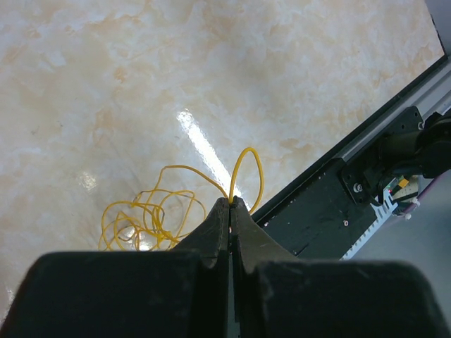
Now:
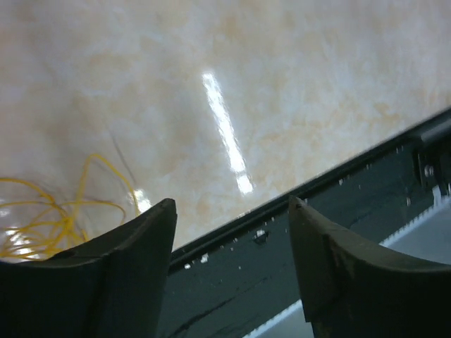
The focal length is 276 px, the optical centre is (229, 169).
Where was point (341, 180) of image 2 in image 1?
[266, 223]
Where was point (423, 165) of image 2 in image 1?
[351, 184]
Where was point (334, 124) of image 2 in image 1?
[242, 174]
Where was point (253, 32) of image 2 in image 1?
[132, 117]
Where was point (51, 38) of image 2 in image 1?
out of view
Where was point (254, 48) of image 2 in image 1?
[137, 130]
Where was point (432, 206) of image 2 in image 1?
[376, 219]
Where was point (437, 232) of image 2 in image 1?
[391, 241]
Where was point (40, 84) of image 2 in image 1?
out of view
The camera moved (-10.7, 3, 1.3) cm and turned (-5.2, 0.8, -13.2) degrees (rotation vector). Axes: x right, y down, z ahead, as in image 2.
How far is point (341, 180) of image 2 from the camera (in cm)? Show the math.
In image 1: (266, 223)
Lens distortion: small
Corrected for the turn = (266, 223) rotated by (5.2, -0.8, 13.2) degrees = (251, 204)
Parallax in x = 251 - 341 = -90 px
Pixels from centre = 251 - 229 = 22 px
Depth = (focal length * move right - pixels from centre * move ahead) / parallax = (276 * (-10.7) - 22 * 1.3) / (-90) = (-2953.2 - 28.6) / (-90) = -2981.8 / (-90) = 33.1 cm
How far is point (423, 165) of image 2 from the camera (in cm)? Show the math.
In image 1: (351, 184)
Lens distortion: small
Corrected for the turn = (351, 184) rotated by (5.2, -0.8, 13.2) degrees = (342, 186)
Parallax in x = 342 - 423 = -81 px
Pixels from centre = 342 - 229 = 113 px
Depth = (focal length * move right - pixels from centre * move ahead) / parallax = (276 * (-10.7) - 113 * 1.3) / (-81) = (-2953.2 - 146.9) / (-81) = -3100.1 / (-81) = 38.3 cm
